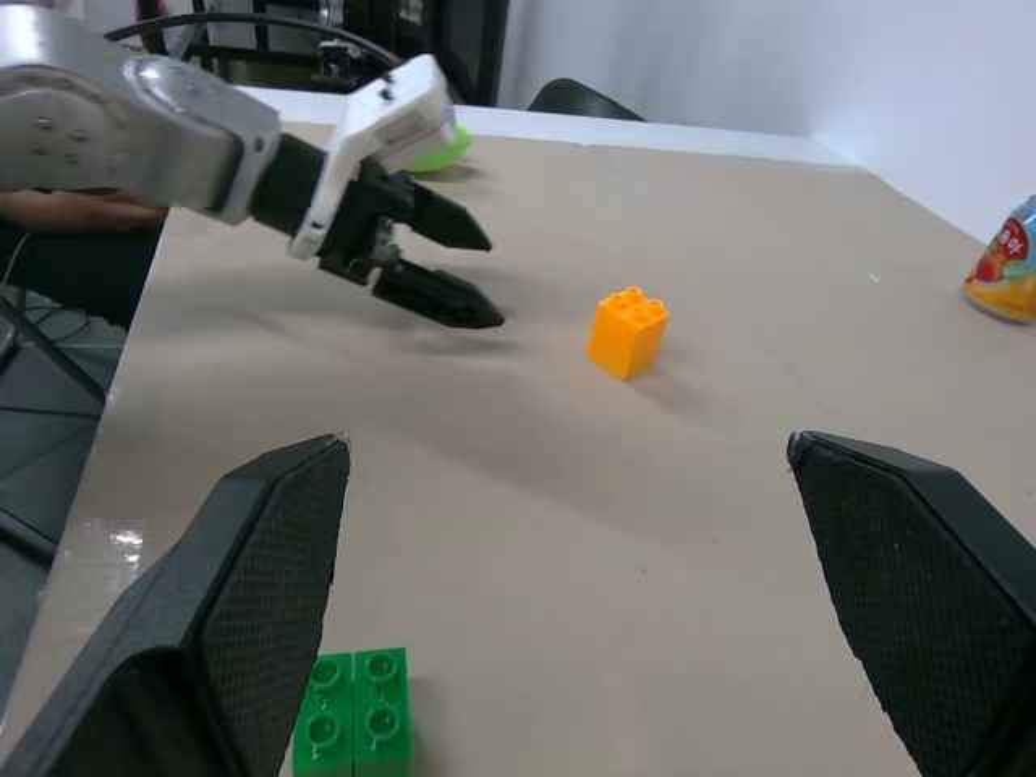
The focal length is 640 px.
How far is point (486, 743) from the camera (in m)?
0.199
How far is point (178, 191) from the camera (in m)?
0.284
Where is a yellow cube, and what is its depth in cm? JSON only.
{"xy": [627, 332], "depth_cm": 34.7}
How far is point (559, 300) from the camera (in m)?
0.416
